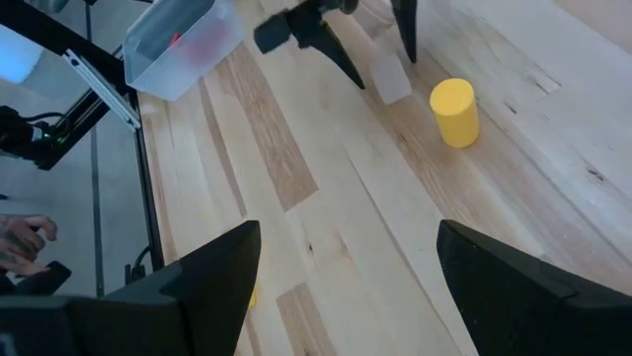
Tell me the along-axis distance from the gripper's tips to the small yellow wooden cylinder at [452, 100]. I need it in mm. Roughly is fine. 137
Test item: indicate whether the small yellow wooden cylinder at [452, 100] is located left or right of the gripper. right
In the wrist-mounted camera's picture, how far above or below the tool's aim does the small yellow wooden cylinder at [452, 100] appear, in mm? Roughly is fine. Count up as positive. 29
